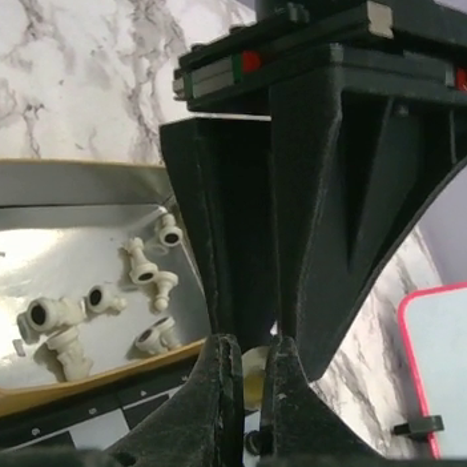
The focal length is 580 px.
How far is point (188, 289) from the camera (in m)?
0.40
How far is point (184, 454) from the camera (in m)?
0.07
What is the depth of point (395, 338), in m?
0.57
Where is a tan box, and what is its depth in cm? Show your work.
Location: (3, 232)
Edges: (7, 160), (79, 392)
Size in the image = √((79 - 7)² + (392 - 160)²) = 243 px
Real size ≈ 12.3 cm
Distance from the camera = focal length × real size / size in the image = 580 × 12.3 / 243 = 29.4 cm
